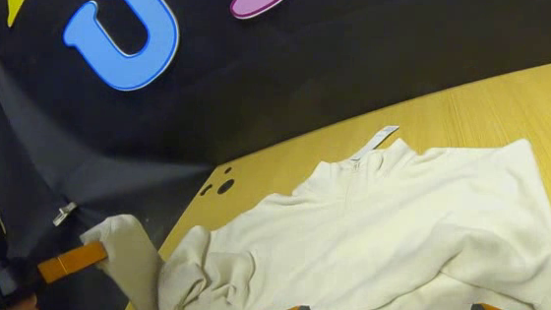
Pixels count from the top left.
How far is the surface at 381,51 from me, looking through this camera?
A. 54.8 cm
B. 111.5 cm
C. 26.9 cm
A
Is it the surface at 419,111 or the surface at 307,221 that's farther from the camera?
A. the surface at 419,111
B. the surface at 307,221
A
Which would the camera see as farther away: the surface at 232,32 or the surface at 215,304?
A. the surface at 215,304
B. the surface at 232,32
B
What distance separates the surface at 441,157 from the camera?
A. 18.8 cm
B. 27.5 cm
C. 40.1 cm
C
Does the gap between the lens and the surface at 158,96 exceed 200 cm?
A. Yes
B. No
B
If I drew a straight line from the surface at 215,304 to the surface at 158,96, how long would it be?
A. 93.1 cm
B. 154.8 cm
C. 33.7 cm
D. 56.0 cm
D
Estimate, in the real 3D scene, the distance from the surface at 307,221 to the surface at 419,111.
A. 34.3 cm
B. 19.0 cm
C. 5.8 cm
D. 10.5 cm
A
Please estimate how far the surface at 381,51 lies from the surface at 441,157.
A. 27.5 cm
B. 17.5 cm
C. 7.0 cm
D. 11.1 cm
A
